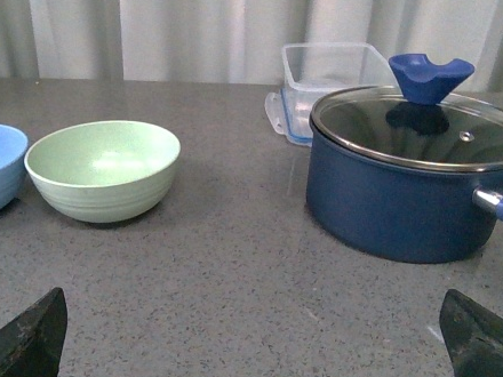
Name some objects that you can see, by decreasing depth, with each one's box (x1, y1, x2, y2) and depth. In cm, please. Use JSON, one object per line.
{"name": "clear plastic container", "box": [265, 42, 397, 145], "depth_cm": 72.5}
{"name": "light green bowl", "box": [24, 121, 181, 223], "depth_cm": 45.5}

